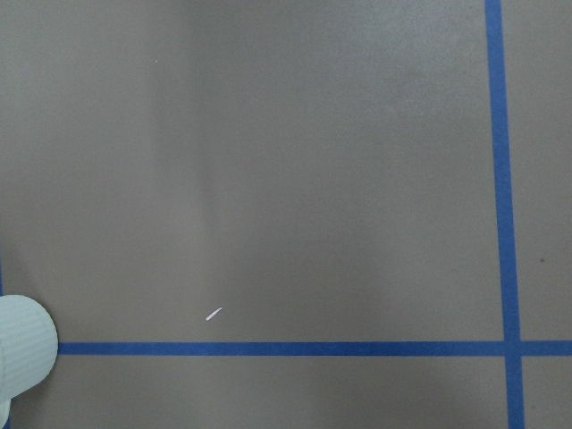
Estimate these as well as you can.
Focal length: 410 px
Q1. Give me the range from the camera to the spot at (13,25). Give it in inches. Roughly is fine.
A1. It's roughly 13 in from the lens.

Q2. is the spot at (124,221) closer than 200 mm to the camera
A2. No.

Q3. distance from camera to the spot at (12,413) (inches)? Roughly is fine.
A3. Somewhere near 13 in.

